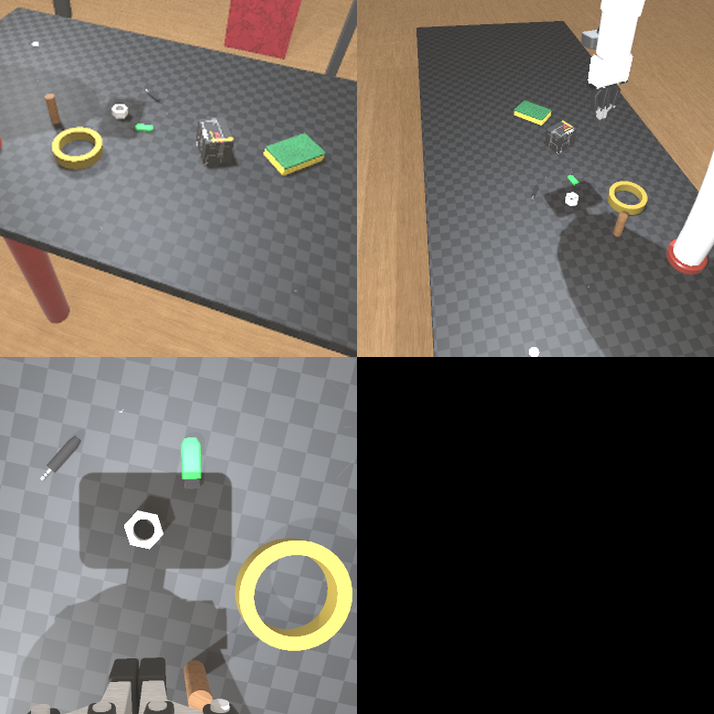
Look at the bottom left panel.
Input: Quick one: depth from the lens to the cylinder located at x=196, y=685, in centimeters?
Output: around 36.9 cm
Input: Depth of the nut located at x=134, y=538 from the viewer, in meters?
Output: around 0.398 m
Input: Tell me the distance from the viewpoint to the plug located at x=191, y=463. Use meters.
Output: around 0.405 m
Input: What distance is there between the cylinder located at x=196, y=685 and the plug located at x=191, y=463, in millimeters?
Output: around 198 mm
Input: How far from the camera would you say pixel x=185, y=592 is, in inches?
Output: around 16.6 in
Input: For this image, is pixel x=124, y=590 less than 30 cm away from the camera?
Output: no
